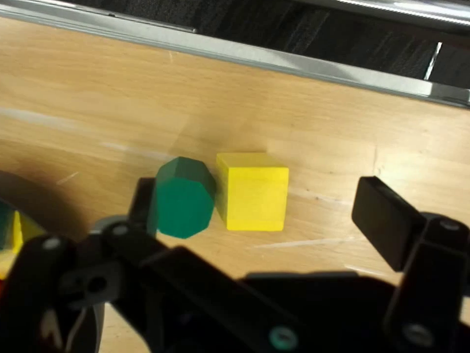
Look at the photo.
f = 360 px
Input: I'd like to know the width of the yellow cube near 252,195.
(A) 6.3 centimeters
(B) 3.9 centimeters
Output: B
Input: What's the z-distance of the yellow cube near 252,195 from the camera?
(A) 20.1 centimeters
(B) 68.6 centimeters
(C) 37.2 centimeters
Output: A
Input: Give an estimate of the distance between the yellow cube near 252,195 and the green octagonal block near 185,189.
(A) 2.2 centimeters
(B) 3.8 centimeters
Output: B
